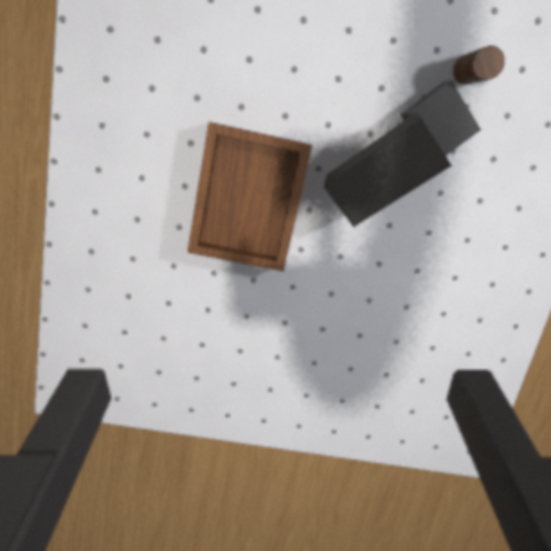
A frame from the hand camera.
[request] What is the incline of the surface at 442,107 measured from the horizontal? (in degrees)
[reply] 0
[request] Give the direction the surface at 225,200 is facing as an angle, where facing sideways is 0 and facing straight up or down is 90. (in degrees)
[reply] 90
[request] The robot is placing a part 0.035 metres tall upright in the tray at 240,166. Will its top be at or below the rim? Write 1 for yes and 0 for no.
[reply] 0
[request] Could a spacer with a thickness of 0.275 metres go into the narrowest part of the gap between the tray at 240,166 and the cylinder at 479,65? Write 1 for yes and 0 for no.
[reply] 0
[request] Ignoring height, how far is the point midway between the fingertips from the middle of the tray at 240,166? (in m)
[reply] 0.021
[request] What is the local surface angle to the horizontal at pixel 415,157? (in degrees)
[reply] 14
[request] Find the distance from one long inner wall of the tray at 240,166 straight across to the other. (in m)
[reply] 0.078
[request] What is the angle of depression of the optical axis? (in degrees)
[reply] 71
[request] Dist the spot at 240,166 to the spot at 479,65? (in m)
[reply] 0.226
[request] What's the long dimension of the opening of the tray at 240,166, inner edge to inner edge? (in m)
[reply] 0.107
